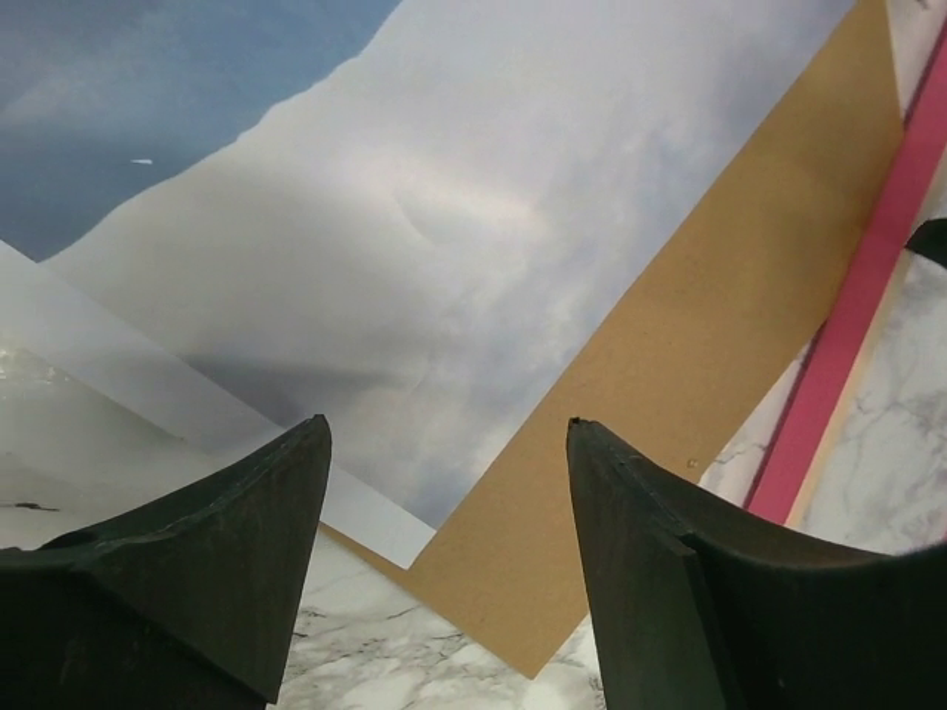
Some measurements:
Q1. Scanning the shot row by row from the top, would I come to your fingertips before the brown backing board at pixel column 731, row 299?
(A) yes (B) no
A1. B

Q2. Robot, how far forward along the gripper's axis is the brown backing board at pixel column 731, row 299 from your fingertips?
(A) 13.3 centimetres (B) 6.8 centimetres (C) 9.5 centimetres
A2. C

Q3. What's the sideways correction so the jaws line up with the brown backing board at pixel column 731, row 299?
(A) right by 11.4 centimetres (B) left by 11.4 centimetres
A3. A

